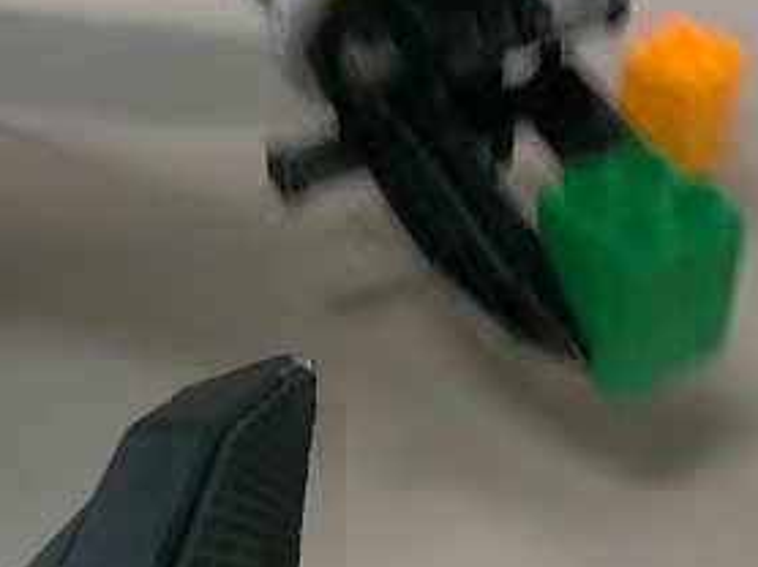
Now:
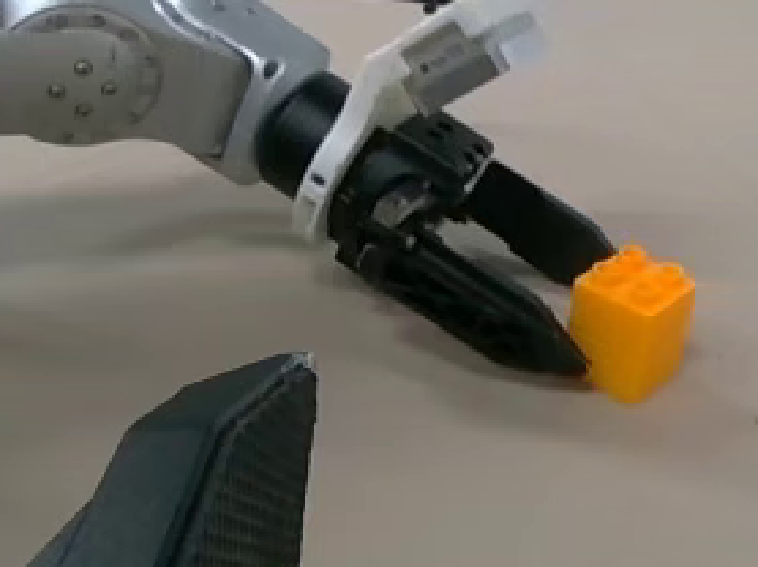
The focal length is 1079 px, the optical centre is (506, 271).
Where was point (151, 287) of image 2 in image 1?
[206, 60]
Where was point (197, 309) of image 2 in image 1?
[250, 82]
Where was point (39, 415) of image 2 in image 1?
[92, 171]
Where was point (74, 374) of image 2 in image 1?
[128, 136]
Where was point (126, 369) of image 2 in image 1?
[177, 133]
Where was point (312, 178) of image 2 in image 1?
moved
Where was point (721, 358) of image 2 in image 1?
out of view
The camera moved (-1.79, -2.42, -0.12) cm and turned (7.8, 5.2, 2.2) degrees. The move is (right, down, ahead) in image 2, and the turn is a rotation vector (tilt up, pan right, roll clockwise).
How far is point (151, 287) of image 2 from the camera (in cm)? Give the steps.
Match in image 1: (206, 60)
Lens distortion: small
Corrected for the turn = (206, 60) rotated by (-7.8, -5.2, -2.2) degrees = (98, 219)
Disparity in y = 219 - 287 = -68 px
Pixels from centre = 219 - 271 = -52 px
Depth = (focal length × move down - pixels from centre × move ahead) / disparity = (1079 × (-2.42) - (-52) × (-0.12)) / (-68) = (-2611.18 - 6.24) / (-68) = -2617.42 / (-68) = 38.5 cm
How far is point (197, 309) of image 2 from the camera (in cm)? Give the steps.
Match in image 1: (250, 82)
Lens distortion: small
Corrected for the turn = (250, 82) rotated by (-7.8, -5.2, -2.2) degrees = (144, 240)
Disparity in y = 240 - 309 = -69 px
Pixels from centre = 240 - 271 = -31 px
Depth = (focal length × move down - pixels from centre × move ahead) / disparity = (1079 × (-2.42) - (-31) × (-0.12)) / (-69) = (-2611.18 - 3.72) / (-69) = -2614.9 / (-69) = 37.9 cm
